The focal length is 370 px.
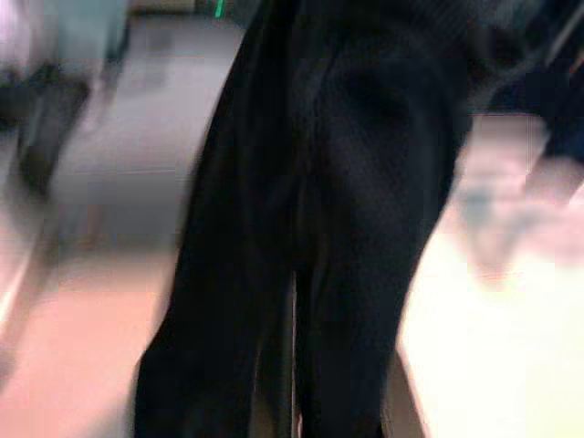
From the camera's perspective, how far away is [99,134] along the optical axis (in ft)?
2.755

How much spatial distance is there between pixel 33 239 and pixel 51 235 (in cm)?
5.8

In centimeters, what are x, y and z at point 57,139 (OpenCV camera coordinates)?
(-52.1, -17.4, 81.3)

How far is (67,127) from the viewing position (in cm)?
82.5

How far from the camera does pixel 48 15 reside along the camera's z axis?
0.802 metres

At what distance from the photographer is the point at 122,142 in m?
0.830

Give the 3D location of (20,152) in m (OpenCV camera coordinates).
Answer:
(-0.606, -0.145, 0.819)

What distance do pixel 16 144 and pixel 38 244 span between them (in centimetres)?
25.2

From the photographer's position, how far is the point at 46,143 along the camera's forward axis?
81.9 centimetres

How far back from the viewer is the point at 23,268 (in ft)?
2.860

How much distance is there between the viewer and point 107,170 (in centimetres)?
83.7

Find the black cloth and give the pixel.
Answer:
(347, 229)

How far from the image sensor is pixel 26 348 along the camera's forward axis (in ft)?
2.840
